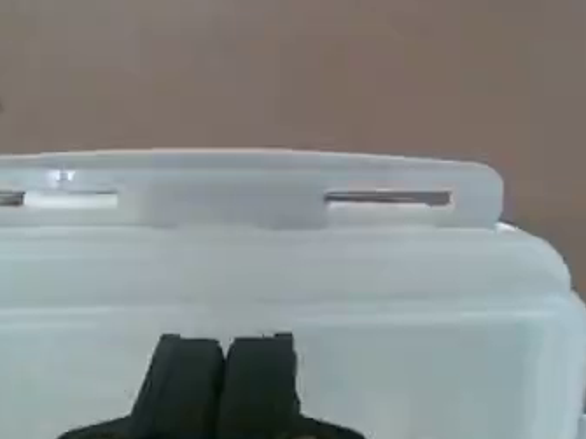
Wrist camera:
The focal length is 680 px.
From where this photo was taken, how far away is pixel (146,16)?
Options: 29.7 centimetres | 51.3 centimetres
-> 29.7 centimetres
Find the distance between pixel (147,70) and the camera.
Options: 30.2 centimetres | 46.6 centimetres | 19.6 centimetres | 71.7 centimetres
-> 30.2 centimetres
Estimate the true distance between pixel (147,70) and pixel (154,72).
-> 0.3 centimetres
What is the Euclidean distance between pixel (65,0) and pixel (350,53)?
Options: 3.1 centimetres | 1.5 centimetres | 13.2 centimetres | 6.4 centimetres
-> 13.2 centimetres
How far does pixel (65,0) lie from the point of view of this shot?
Options: 8.2 centimetres | 15.4 centimetres | 54.9 centimetres | 29.1 centimetres
-> 29.1 centimetres
